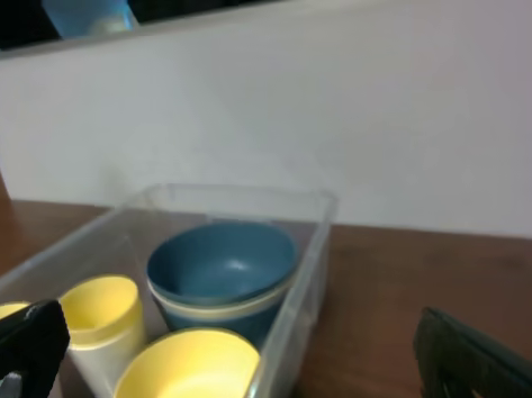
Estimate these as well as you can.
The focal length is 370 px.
**Question:** Is the container at pixel (109, 247) within a radius of 76 centimeters around the gripper fingertips?
**Answer:** yes

**Question:** Is the yellow bowl at pixel (195, 369) within a radius of 60 centimeters around the gripper fingertips?
**Answer:** yes

**Question:** Is the cup at pixel (101, 302) within a radius of 40 centimeters around the gripper fingertips?
**Answer:** yes

